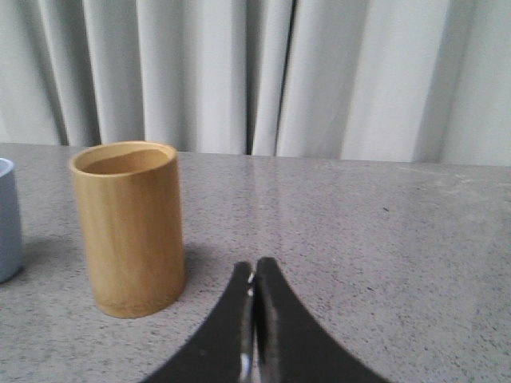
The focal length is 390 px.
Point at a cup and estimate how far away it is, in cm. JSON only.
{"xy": [126, 181], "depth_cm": 27.5}
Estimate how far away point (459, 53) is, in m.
0.624
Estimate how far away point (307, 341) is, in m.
0.072
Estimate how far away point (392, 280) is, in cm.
37.3
